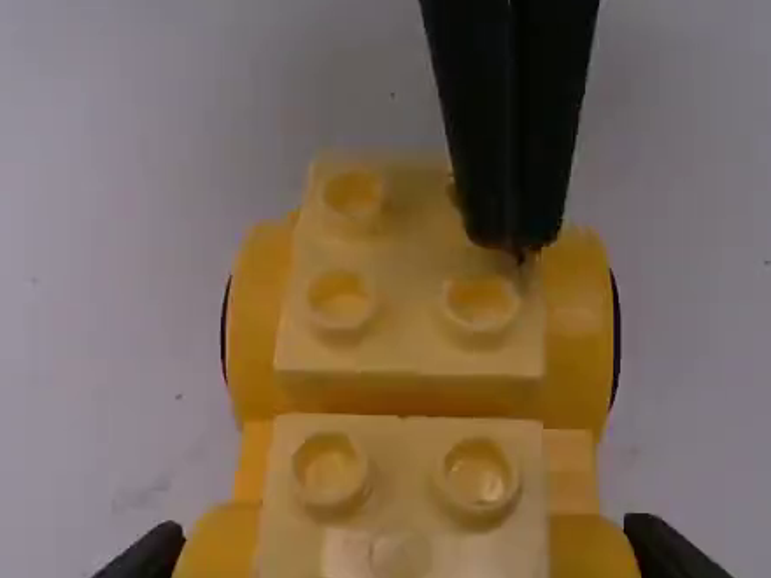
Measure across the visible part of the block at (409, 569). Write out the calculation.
True span ≈ 3.2 cm
Edge pixels: (254, 569), (547, 569)
Apparent span = 547 − 254 = 293 px
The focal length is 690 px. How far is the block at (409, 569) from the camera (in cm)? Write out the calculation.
Depth = focal length × true span ÷ apparent span = 690 × 3.2 ÷ 293 = 7.5 cm
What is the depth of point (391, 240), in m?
0.089
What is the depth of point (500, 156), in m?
0.070
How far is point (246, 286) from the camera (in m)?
0.099
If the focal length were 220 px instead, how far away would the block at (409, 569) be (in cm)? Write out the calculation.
Depth = focal length × true span ÷ apparent span = 220 × 3.2 ÷ 293 = 2.4 cm
